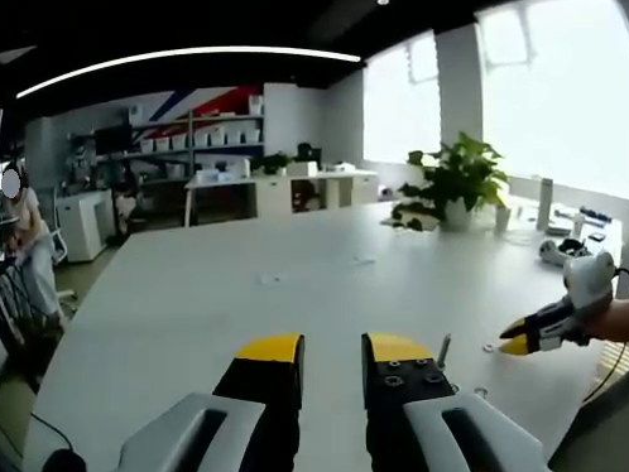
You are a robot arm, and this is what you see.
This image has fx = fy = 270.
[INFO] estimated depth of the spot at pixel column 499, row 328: 0.348 m
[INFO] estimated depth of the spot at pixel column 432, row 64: 2.738 m
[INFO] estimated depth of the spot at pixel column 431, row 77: 2.827 m
